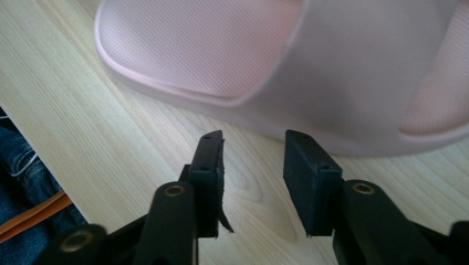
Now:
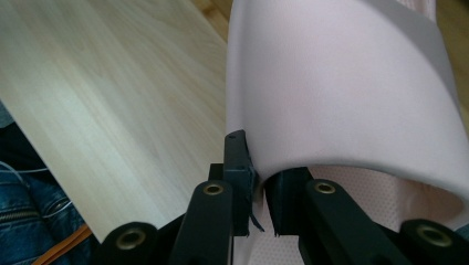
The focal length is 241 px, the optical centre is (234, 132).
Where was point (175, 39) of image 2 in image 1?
out of view
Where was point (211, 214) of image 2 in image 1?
on the gripper
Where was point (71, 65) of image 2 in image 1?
out of view
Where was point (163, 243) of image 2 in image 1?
on the gripper
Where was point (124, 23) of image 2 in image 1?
out of view
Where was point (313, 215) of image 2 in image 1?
on the gripper
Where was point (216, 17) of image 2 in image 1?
out of view
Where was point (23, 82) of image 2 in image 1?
out of view
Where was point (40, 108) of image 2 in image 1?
out of view
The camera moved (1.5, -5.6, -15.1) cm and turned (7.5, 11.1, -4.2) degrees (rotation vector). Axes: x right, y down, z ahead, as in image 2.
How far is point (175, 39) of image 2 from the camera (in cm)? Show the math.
Match in image 1: out of view, so can't triangulate
Depth by eye ≈ 35.8 cm
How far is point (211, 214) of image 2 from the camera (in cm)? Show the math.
Match in image 1: it moves with the camera, so can't triangulate
Depth by eye ≈ 6.4 cm
